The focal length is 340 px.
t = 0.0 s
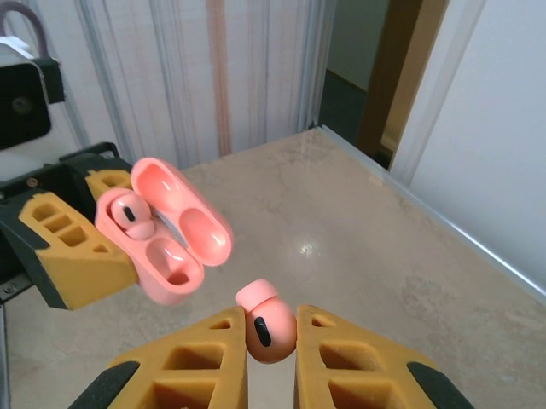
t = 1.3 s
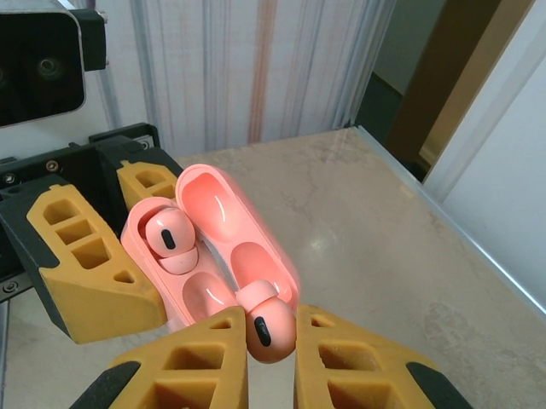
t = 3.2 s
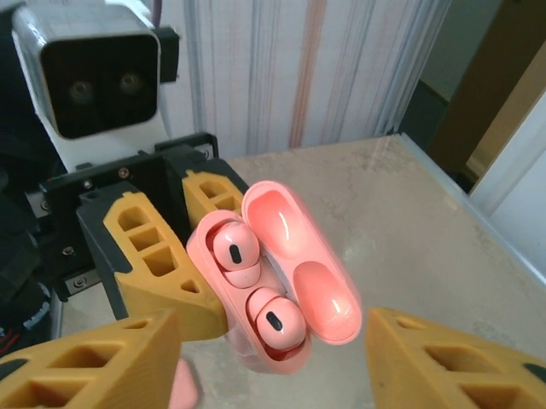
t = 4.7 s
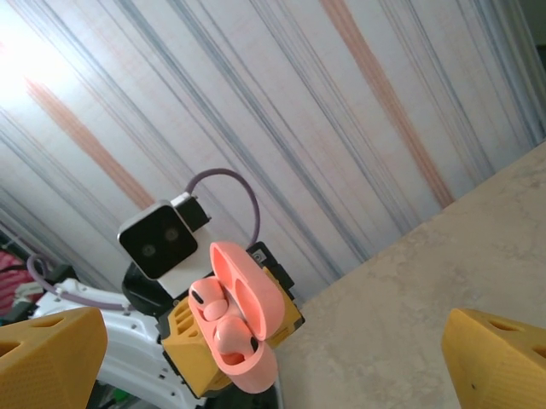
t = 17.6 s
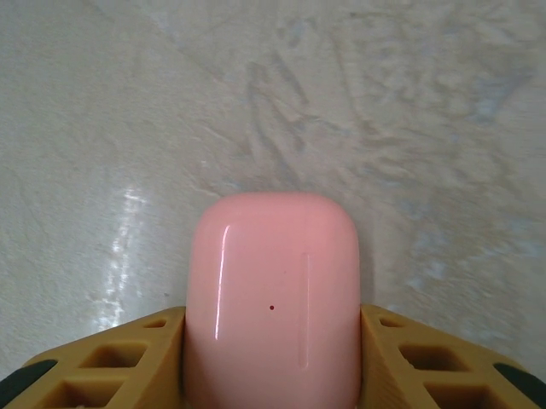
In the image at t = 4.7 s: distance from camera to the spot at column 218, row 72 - 24.9 inches.
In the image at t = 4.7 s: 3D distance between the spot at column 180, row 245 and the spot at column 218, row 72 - 18.8 inches.
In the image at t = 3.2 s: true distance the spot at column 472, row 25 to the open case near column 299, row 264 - 110.7 inches.
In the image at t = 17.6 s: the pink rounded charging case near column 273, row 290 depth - 3.1 inches.
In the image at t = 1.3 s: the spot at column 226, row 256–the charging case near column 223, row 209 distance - 0.7 inches.
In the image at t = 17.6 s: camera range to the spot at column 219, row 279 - 3.2 inches.
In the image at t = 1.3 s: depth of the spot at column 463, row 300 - 20.6 inches.
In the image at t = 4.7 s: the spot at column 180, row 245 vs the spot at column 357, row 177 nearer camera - The spot at column 180, row 245.
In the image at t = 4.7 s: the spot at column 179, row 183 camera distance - 27.5 inches.
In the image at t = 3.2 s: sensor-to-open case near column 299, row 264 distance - 4.4 inches.
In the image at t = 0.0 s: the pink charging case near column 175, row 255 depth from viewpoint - 5.8 inches.
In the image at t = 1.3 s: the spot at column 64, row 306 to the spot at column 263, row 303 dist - 2.8 inches.
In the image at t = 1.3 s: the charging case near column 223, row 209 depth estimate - 4.6 inches.
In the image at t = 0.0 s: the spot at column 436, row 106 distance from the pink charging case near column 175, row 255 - 27.2 inches.
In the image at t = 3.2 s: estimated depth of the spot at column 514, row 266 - 22.2 inches.
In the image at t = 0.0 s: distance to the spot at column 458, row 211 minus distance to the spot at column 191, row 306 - 8.7 inches.
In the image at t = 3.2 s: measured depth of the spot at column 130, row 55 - 5.4 inches.
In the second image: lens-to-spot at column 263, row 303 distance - 3.5 inches.
